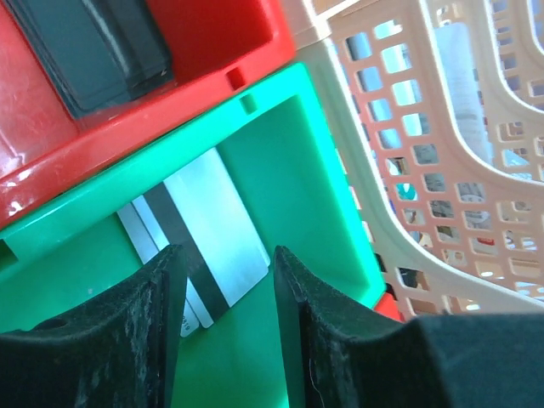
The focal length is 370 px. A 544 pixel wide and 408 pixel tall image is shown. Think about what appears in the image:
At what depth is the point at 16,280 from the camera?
145mm

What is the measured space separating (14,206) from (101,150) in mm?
25

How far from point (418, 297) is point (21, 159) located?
7.72 inches

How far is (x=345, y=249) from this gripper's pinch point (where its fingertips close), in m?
0.063

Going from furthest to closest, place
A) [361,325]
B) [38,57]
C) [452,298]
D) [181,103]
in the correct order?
[452,298]
[38,57]
[181,103]
[361,325]

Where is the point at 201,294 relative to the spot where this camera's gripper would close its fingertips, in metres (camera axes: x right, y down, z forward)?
(-0.021, 0.030, 0.051)

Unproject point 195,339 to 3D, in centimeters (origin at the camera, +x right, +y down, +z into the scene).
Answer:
(-4.2, 7.4, 19.8)

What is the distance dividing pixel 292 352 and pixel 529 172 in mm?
267

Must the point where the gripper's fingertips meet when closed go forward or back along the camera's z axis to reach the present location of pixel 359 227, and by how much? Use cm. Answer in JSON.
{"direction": "forward", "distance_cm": 2.7}

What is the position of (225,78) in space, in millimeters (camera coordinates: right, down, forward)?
(-16, -43, 125)

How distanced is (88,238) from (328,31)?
13.5 cm

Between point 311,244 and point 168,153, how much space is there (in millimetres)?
109

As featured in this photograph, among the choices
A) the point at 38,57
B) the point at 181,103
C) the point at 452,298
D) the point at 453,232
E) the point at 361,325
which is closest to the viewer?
the point at 361,325

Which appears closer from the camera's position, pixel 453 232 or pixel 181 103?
pixel 181 103

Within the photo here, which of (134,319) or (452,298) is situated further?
(452,298)

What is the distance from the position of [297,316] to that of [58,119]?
0.448 ft

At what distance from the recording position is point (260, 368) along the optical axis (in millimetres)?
170

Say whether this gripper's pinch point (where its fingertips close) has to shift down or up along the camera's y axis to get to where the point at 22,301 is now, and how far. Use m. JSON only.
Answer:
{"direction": "down", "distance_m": 0.021}

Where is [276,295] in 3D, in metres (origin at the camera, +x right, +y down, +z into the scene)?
(0.001, 0.033, 0.135)

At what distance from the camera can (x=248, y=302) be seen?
213 millimetres

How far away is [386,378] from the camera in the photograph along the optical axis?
1.69 inches

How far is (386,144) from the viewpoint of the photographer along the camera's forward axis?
25.7cm

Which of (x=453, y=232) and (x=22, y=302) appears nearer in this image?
(x=22, y=302)

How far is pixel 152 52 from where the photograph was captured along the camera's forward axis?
0.577 ft

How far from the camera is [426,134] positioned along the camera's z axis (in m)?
0.231

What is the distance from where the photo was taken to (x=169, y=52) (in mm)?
178

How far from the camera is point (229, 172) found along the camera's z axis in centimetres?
20.8
